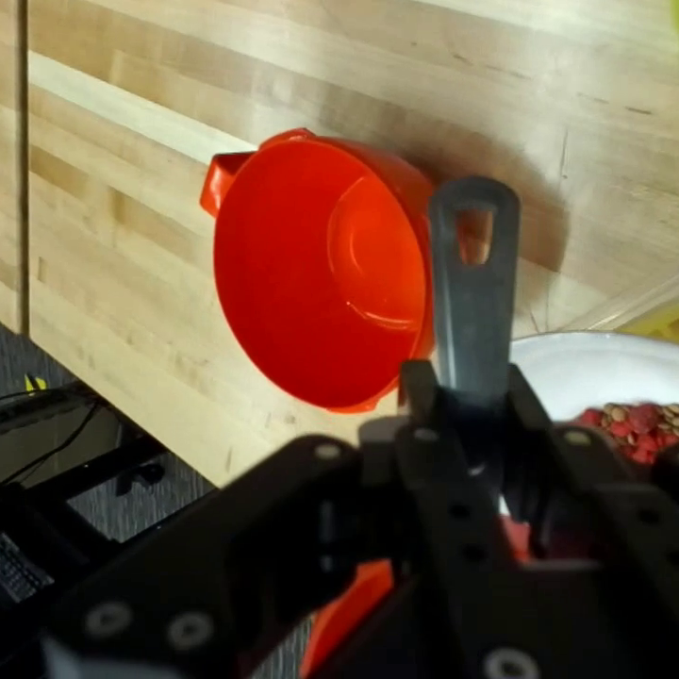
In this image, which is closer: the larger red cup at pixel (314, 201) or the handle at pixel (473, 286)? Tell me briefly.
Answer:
The handle sits closer.
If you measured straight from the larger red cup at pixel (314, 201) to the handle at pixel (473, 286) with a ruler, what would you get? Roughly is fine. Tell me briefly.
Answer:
That's roughly 27 cm.
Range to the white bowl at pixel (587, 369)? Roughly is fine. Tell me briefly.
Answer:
23 cm.
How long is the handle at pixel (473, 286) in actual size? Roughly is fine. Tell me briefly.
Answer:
It measures roughly 5 cm.
